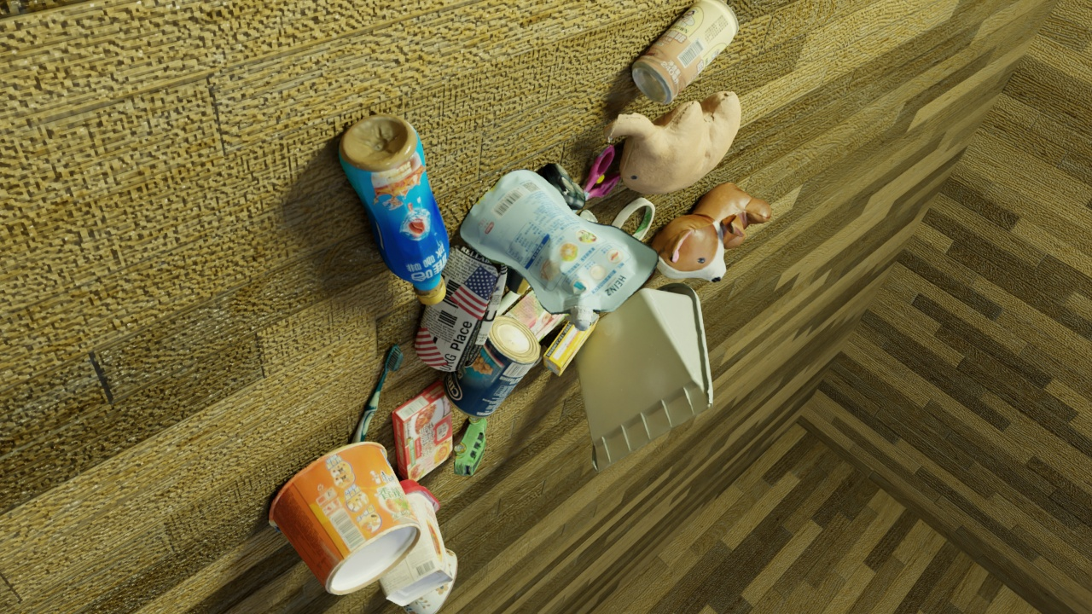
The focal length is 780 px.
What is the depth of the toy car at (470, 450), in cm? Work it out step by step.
Opposite edges: (477, 417), (462, 476)
True span ≈ 8.4 cm
Span in pixels = √((477 - 462)² + (476 - 417)²) = 61 px
Distance from the camera = focal length × true span / span in pixels = 780 × 8.4 / 61 = 107.4 cm
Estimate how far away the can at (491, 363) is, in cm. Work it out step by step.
Opposite edges: (527, 327), (458, 409)
True span ≈ 12.8 cm
Span in pixels = √((527 - 458)² + (409 - 327)²) = 107 px
Distance from the camera = focal length × true span / span in pixels = 780 × 12.8 / 107 = 93.3 cm
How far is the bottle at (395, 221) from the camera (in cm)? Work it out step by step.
Opposite edges: (360, 120), (440, 301)
True span ≈ 17.6 cm
Span in pixels = √((440 - 360)² + (301 - 120)²) = 198 px
Distance from the camera = focal length × true span / span in pixels = 780 × 17.6 / 198 = 69.3 cm
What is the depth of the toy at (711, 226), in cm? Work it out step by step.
Opposite edges: (740, 188), (669, 278)
True span ≈ 17.2 cm
Span in pixels = √((740 - 669)² + (278 - 188)²) = 115 px
Distance from the camera = focal length × true span / span in pixels = 780 × 17.2 / 115 = 116.7 cm
